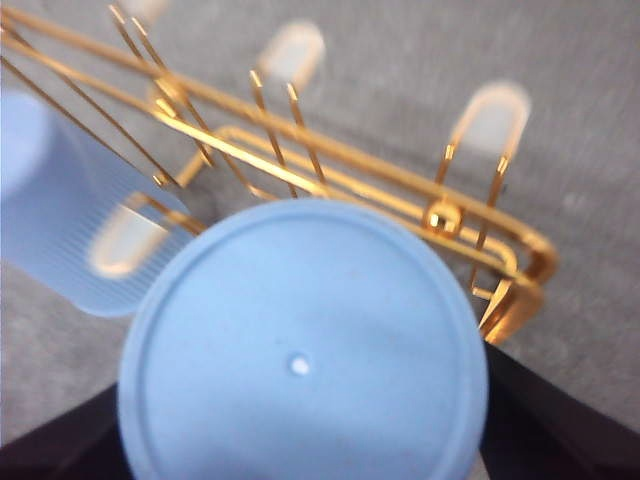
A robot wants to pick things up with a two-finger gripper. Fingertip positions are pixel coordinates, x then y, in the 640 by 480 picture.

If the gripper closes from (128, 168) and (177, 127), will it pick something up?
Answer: No

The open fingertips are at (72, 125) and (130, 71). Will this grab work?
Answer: Yes

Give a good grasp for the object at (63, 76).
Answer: [[83, 116], [122, 81]]

